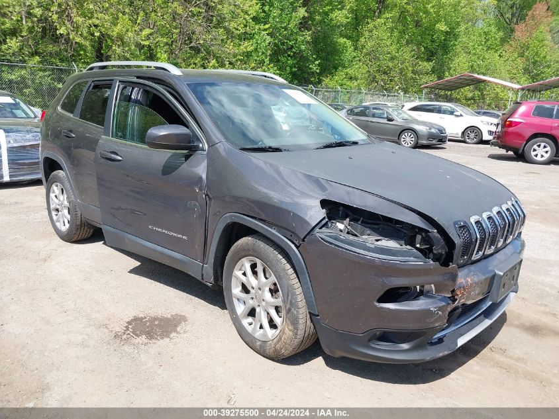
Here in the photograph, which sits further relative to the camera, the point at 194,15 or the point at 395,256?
the point at 194,15

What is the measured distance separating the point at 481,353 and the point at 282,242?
1684 mm

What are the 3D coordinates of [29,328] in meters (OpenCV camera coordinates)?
(-1.84, 0.88, 3.50)

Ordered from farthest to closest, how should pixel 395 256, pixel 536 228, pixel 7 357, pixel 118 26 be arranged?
pixel 118 26
pixel 536 228
pixel 7 357
pixel 395 256

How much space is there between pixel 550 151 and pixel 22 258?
1378 cm

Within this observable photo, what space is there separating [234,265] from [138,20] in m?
14.2

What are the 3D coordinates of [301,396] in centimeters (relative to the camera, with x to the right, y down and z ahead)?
(13, 110, 281)

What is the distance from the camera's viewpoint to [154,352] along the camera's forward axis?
3247 millimetres

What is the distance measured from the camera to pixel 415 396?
2840 mm

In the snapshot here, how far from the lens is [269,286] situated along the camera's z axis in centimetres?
304

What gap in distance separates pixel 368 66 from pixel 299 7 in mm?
8951

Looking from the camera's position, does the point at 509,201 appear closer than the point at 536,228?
Yes

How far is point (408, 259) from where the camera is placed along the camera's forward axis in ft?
8.32

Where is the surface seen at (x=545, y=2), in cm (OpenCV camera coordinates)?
(2959, -2299, 5302)

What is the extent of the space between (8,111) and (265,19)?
20018mm

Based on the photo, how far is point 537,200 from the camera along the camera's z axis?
8.60m

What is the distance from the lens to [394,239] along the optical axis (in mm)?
2663

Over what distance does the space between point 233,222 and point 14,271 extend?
264cm

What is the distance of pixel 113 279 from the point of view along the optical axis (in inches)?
174

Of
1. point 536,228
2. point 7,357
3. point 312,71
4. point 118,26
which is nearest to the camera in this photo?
point 7,357

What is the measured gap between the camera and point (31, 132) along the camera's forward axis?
7.99 meters

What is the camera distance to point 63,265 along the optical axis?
472 cm

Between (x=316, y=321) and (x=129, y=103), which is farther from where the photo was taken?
(x=129, y=103)
